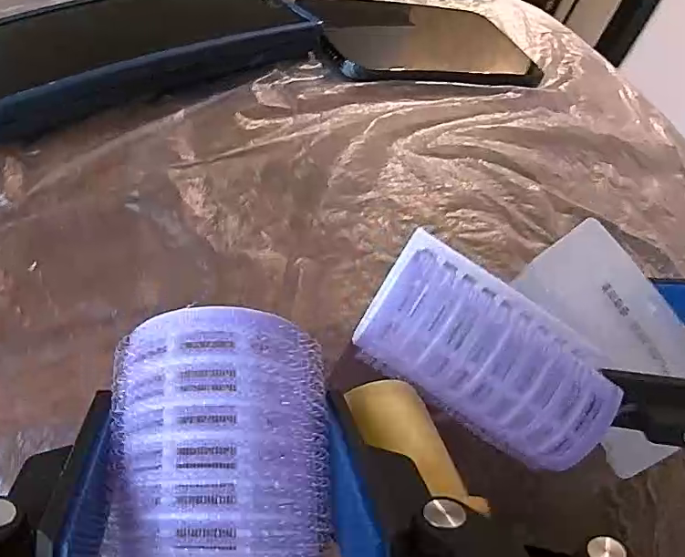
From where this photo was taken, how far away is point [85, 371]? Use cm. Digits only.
12.6
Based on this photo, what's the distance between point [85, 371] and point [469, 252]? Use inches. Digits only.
5.2
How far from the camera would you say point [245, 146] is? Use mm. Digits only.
190
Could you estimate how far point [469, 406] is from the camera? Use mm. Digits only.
139
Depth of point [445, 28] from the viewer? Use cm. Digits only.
29.4
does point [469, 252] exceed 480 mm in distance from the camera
no
